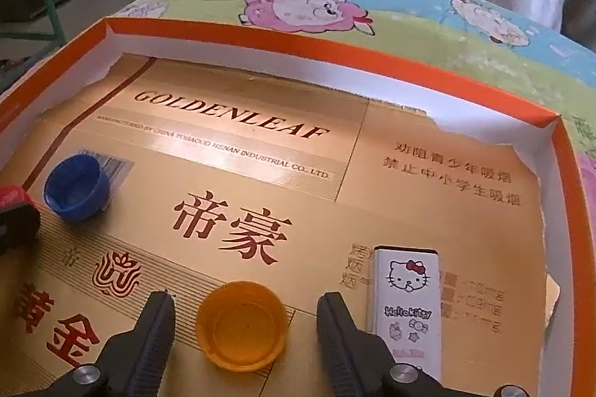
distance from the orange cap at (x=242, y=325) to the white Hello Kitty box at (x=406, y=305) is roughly 5.5 cm
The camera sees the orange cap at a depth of 12.3 cm.
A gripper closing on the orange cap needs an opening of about 3.0 cm.
